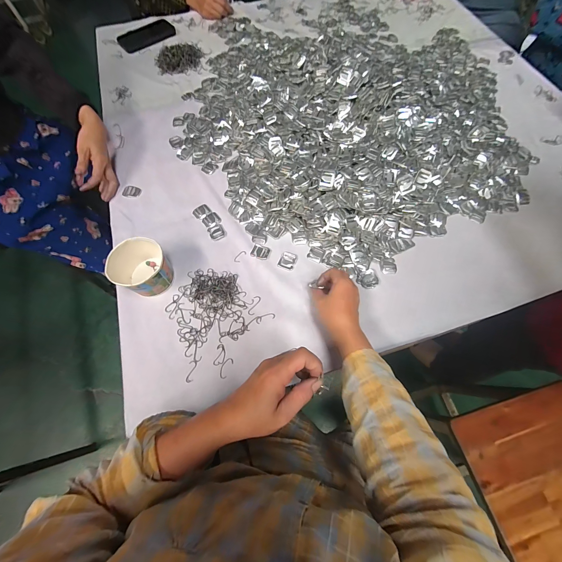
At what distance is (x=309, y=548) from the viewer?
21.7 cm

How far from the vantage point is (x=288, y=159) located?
1.863 feet

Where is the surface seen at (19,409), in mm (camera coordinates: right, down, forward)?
(-1192, 588, 1172)

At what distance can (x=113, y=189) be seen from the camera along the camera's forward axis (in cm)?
57.7

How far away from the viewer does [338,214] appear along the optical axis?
513mm

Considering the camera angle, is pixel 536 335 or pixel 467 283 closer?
pixel 467 283

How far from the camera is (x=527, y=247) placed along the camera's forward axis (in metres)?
0.53

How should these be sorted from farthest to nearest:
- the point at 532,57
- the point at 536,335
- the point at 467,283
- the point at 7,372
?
the point at 7,372 > the point at 532,57 > the point at 536,335 > the point at 467,283

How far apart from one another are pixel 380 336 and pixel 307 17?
1048 millimetres

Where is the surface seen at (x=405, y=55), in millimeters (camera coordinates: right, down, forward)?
(363, -659, 751)

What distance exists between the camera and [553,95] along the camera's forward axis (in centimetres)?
68.9

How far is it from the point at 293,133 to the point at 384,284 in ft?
1.32

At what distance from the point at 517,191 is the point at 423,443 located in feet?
1.97

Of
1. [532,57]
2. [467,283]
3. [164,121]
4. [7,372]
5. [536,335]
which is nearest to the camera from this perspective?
[467,283]

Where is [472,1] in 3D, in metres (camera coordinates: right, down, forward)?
(0.697, -1.016, 0.934)

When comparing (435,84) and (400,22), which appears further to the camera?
(400,22)

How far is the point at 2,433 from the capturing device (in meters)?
1.13

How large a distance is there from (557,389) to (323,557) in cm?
69.5

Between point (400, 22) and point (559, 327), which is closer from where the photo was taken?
point (559, 327)

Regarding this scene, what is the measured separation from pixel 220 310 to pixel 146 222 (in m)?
0.26

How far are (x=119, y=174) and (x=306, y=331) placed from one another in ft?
1.82

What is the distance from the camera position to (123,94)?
709 millimetres

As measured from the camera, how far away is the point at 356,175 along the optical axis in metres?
0.51
